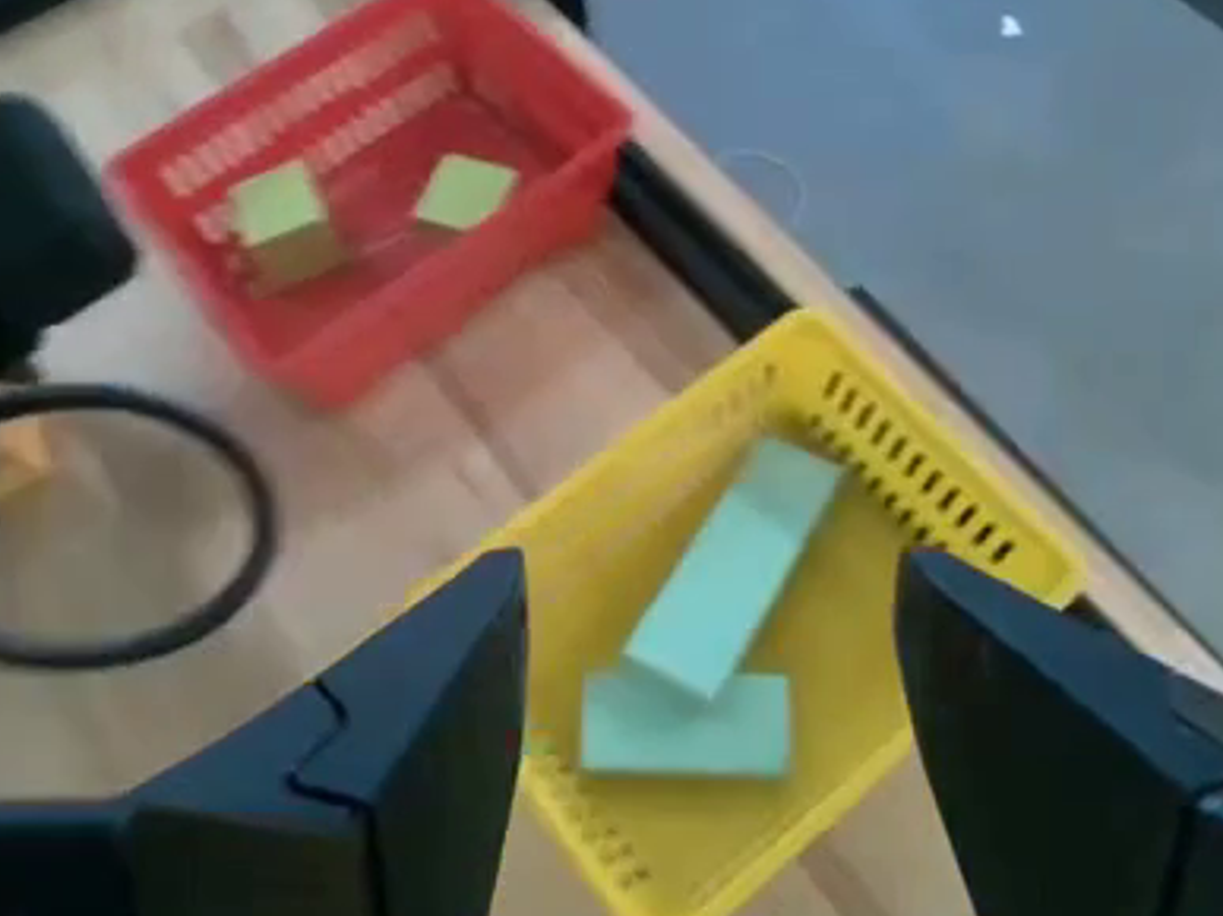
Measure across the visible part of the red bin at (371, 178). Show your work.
True size ≈ 11.5 cm
Opposite edges: (295, 48), (479, 309)
Apparent size = √((479 − 295)² + (309 − 48)²) = 319 px
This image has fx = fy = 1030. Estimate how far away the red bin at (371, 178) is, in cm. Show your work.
Depth = focal length × true size ÷ apparent size = 1030 × 11.5 ÷ 319 = 37.1 cm
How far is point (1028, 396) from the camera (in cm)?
127.1
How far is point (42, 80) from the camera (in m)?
0.437
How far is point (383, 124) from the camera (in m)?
0.412
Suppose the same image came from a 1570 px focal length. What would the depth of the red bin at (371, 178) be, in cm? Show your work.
Depth = focal length × true size ÷ apparent size = 1570 × 11.5 ÷ 319 = 56.6 cm
